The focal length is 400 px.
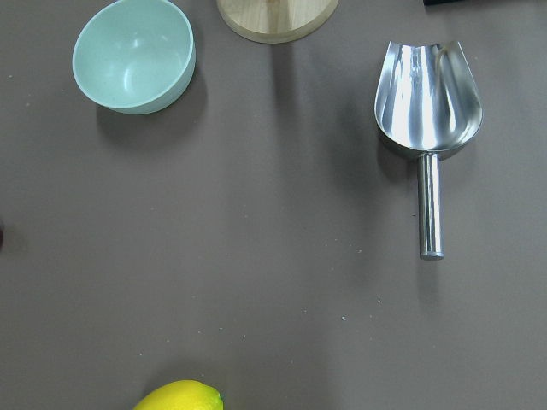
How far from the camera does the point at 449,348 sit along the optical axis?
0.35m

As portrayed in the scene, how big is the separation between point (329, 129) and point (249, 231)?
0.453 feet

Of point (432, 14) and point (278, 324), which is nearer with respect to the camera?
point (278, 324)

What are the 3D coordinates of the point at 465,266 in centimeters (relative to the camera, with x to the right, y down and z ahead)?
(17.8, 5.9, 36.8)

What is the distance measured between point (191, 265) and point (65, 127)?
233 mm

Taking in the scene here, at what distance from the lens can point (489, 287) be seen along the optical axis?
0.36 meters

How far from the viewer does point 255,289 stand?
15.41 inches

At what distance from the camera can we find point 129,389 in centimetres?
38.7

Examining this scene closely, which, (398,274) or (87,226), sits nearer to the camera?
(398,274)

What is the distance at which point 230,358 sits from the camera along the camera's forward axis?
380 millimetres

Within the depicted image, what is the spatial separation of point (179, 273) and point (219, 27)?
0.29 m

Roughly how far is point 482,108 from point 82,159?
0.44 metres

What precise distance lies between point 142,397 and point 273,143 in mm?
287

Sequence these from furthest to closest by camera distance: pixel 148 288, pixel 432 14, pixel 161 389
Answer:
pixel 432 14 > pixel 148 288 > pixel 161 389

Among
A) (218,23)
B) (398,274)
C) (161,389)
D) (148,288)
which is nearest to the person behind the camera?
(161,389)

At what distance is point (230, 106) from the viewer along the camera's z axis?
44.4 cm

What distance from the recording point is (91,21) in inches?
16.96

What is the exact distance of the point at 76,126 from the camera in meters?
0.47

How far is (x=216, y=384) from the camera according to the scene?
37.6 cm

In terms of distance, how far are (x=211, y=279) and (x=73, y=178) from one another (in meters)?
0.20

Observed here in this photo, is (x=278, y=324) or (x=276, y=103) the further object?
(x=276, y=103)

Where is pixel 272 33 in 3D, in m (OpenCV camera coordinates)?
(-0.003, -0.193, 0.448)

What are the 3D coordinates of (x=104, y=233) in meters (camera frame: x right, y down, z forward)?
(-0.185, 0.033, 0.430)
